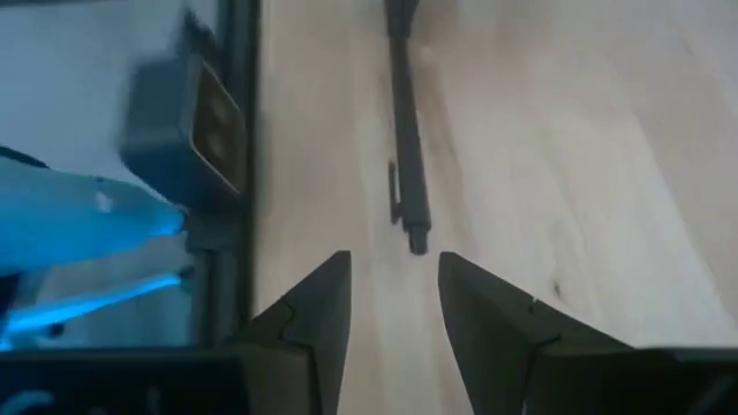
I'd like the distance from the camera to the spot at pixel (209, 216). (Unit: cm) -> 15.8 cm.
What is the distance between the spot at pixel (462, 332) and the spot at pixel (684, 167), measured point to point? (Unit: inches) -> 6.1 in.
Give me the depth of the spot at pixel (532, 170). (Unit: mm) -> 176 mm.
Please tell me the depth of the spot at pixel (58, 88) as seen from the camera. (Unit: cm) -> 21.6 cm.
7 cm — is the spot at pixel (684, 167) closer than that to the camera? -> No.
